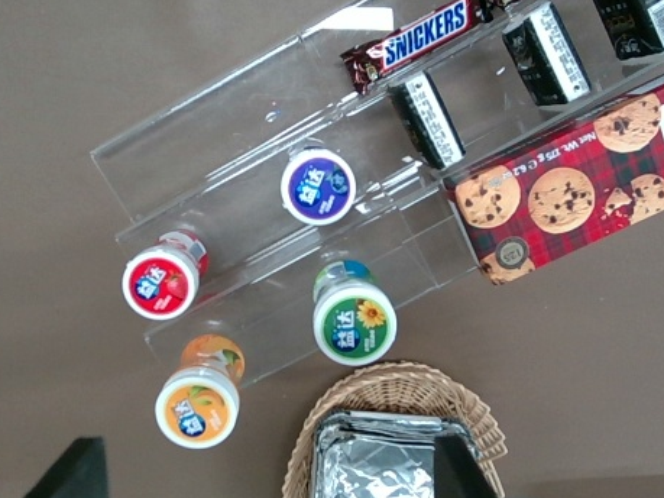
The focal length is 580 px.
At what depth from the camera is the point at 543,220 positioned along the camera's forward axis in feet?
1.307

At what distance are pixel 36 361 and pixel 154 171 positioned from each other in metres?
0.242

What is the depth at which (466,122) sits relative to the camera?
0.564 metres

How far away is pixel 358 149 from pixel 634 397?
407 mm

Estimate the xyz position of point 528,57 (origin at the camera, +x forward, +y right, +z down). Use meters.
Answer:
(0.433, 0.146, -0.143)

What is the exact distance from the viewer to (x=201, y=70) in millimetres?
543

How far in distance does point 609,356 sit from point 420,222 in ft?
0.857

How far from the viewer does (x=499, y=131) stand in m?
0.563

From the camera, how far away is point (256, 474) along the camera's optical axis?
2.096ft

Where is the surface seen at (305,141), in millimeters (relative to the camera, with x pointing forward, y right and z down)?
(547, -25, -103)

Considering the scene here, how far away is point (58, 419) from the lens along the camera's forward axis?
616mm

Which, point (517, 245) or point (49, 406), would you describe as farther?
point (49, 406)

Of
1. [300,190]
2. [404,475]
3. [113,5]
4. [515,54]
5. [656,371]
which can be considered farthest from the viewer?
[656,371]

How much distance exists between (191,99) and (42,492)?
1.567 feet

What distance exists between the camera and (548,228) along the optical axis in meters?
0.400

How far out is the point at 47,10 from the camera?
52.6 cm

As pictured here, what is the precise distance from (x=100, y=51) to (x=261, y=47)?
15.1 centimetres

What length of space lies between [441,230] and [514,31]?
19.9cm

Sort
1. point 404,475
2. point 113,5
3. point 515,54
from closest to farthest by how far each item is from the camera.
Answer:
1. point 515,54
2. point 113,5
3. point 404,475

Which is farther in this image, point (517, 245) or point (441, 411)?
point (441, 411)

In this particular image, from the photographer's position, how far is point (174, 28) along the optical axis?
535 millimetres

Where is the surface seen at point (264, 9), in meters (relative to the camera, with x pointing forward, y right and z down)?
(0.535, -0.064, -0.225)
